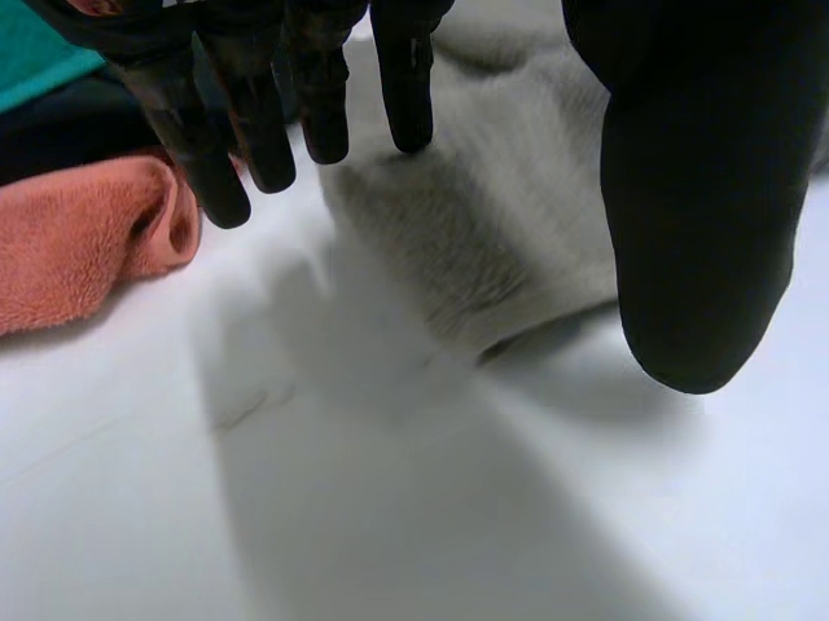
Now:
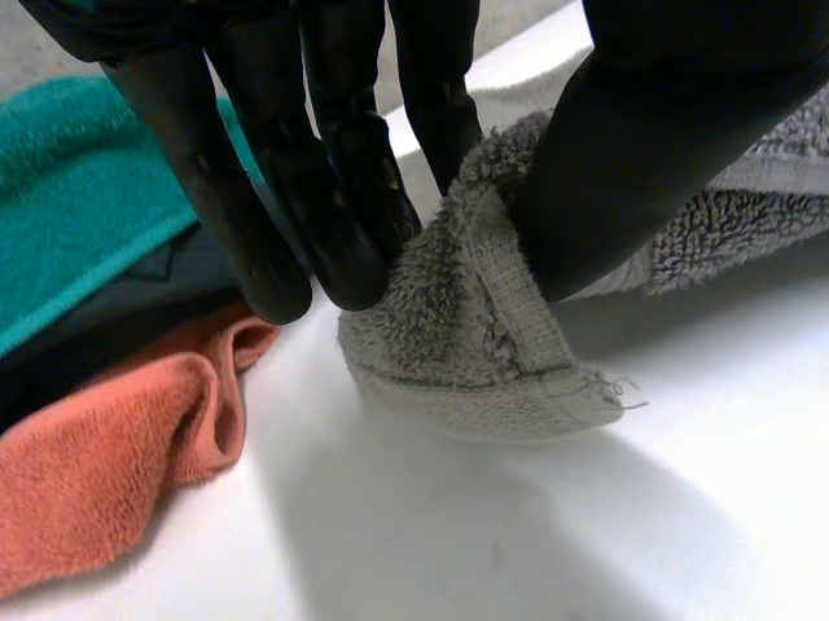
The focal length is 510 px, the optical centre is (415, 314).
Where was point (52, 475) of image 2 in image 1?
[21, 239]
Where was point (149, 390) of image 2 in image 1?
[112, 181]
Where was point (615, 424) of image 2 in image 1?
hidden
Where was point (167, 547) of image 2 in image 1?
[120, 320]
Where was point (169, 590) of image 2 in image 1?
[118, 348]
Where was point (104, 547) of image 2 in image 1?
[65, 306]
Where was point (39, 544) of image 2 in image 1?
[8, 294]
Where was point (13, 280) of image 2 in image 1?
out of view
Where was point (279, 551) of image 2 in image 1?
[213, 324]
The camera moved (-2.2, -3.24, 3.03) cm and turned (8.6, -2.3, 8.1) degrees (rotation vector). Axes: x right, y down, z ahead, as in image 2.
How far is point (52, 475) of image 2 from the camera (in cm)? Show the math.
In image 1: (21, 239)
Lens distortion: small
With the camera's turn undone = (21, 239) rotated by (-8.6, 2.3, -8.1) degrees = (53, 370)
Parallax in y = 370 - 475 = -105 px
Pixels from centre = 370 - 314 = 56 px
Depth = (focal length · move down - pixels from centre · move ahead) / parallax = (510 · (-3.24) - 56 · 3.03) / (-105) = (-1652.4 - 169.68) / (-105) = -1822.08 / (-105) = 17.4 cm
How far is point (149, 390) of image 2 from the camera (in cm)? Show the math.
In image 1: (112, 181)
Lens distortion: small
With the camera's turn undone = (112, 181) rotated by (-8.6, 2.3, -8.1) degrees = (135, 302)
Parallax in y = 302 - 390 = -88 px
Pixels from centre = 302 - 314 = -12 px
Depth = (focal length · move down - pixels from centre · move ahead) / parallax = (510 · (-3.24) - (-12) · 3.03) / (-88) = (-1652.4 - (-36.36)) / (-88) = -1616.04 / (-88) = 18.4 cm
